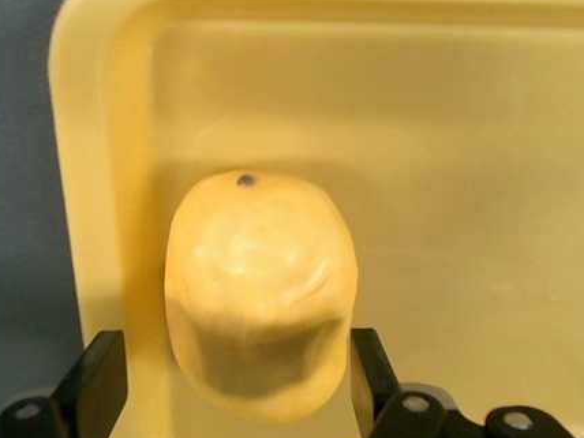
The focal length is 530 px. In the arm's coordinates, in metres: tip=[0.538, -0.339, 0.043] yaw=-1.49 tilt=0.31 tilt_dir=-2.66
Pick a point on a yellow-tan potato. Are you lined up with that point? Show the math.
Yellow-tan potato: pixel (261, 294)
Spot straight below the gripper: (238, 375)
Offset right in the image ≈ 0.008 m
Offset up in the image ≈ 0.033 m
Image right, in the arm's axes = (cos(yaw), sin(yaw)) = (cos(-1.49), sin(-1.49)) = (0.081, -0.997)
Image up, in the arm's axes = (-sin(yaw), cos(yaw)) = (0.997, 0.081)
Move = offset right × image right + offset up × image up = 0.008 × (0.081, -0.997) + 0.033 × (0.997, 0.081) = (0.034, -0.005) m
Goal = tip + move = (0.538, -0.339) + (0.034, -0.005) = (0.572, -0.344) m
Length of the move = √(0.034² + (-0.005)²) = 0.034 m
Lined up (within 0.02 m)? 0.034 ≥ 0.02, so no
